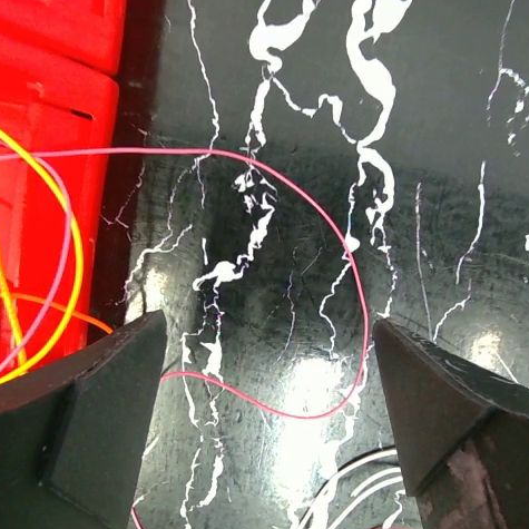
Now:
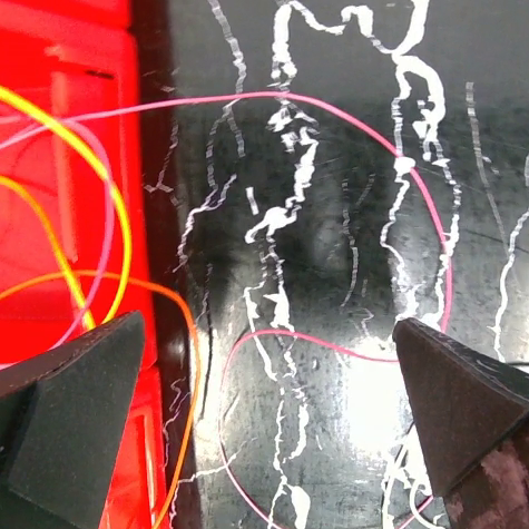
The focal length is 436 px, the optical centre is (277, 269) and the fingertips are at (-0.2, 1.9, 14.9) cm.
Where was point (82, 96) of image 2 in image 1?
[56, 130]
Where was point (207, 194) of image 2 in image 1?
[163, 237]
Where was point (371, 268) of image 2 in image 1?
[305, 334]
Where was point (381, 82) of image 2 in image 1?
[342, 167]
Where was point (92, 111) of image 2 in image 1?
[63, 148]
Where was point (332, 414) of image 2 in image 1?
[246, 468]
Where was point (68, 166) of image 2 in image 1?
[28, 192]
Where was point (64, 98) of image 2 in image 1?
[37, 130]
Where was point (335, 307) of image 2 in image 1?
[266, 365]
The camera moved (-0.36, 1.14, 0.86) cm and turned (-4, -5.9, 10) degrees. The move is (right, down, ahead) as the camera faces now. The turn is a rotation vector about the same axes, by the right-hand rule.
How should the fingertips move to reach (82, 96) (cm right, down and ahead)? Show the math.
In image 1: (56, 130)
Lens distortion: small
Corrected for the turn = (56, 130) rotated by (4, 5.9, -10) degrees = (83, 139)
Parallax in y = 139 − 96 = 43 px
Pixels from centre = 139 − 269 = -130 px
Depth = (focal length × move down − pixels from centre × move ahead) / parallax = (436 × 1.14 − (-130) × 0.86) / 43 = (497.04 − (-111.8)) / 43 = 608.84 / 43 = 14.2 cm
Right of the camera = (x − centre x) × depth / focal length = (82 − 277) × 14.2 / 436 = -6.4 cm
Down from the camera = (y − centre y) × depth / focal length = (96 − 269) × 14.2 / 436 = -5.6 cm
Offset = (right, down, depth) − fingertips = (-6.4, -5.6, 14.2) − (-0.2, 1.9, 14.9) = (-6.2, -7.5, -0.7) cm
Between the fingers? no
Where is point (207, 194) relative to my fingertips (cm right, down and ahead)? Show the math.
In image 1: (163, 237)
Lens distortion: small
Corrected for the turn = (163, 237) rotated by (4, 5.9, -10) degrees = (203, 224)
Parallax in y = 224 − 194 = 30 px
Pixels from centre = 224 − 269 = -45 px
Depth = (focal length × move down − pixels from centre × move ahead) / parallax = (436 × 1.14 − (-45) × 0.86) / 30 = (497.04 − (-38.7)) / 30 = 535.74 / 30 = 17.9 cm
Right of the camera = (x − centre x) × depth / focal length = (207 − 277) × 17.9 / 436 = -2.9 cm
Down from the camera = (y − centre y) × depth / focal length = (194 − 269) × 17.9 / 436 = -3.1 cm
Offset = (right, down, depth) − fingertips = (-2.9, -3.1, 17.9) − (-0.2, 1.9, 14.9) = (-2.7, -5.0, 3.0) cm
Between the fingers? no
